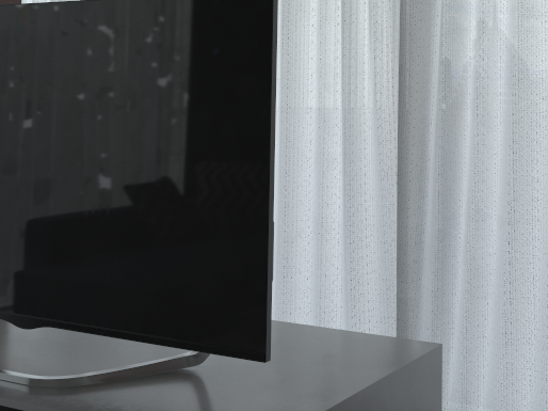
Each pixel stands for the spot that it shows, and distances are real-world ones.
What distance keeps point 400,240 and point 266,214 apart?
1.37 m

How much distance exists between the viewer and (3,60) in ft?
7.03

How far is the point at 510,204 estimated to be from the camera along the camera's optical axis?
114 inches

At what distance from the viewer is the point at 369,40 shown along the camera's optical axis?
3.17 m

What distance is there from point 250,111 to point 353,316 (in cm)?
154

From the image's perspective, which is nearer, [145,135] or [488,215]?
[145,135]

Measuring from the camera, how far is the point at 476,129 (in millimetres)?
2939

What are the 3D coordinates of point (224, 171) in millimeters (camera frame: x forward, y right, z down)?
(1855, -96, -67)

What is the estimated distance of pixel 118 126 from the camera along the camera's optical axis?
198cm

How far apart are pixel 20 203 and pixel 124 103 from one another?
14.2 inches

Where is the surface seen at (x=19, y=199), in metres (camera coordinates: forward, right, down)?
(2.14, -0.56, -0.02)

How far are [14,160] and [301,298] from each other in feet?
4.81

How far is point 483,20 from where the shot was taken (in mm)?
2898

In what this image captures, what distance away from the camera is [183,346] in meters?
1.93

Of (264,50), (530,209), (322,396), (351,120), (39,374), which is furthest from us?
(351,120)

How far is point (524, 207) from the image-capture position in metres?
2.89

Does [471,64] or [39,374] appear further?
[471,64]

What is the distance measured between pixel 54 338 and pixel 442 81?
1.39m

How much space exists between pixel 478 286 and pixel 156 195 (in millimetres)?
1401

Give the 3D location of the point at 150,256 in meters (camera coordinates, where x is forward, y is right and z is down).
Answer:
(1.96, -0.25, 0.10)

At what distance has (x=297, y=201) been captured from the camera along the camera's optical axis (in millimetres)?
3335

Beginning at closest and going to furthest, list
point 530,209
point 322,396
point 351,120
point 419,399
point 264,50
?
1. point 264,50
2. point 322,396
3. point 419,399
4. point 530,209
5. point 351,120

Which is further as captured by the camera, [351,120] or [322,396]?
[351,120]
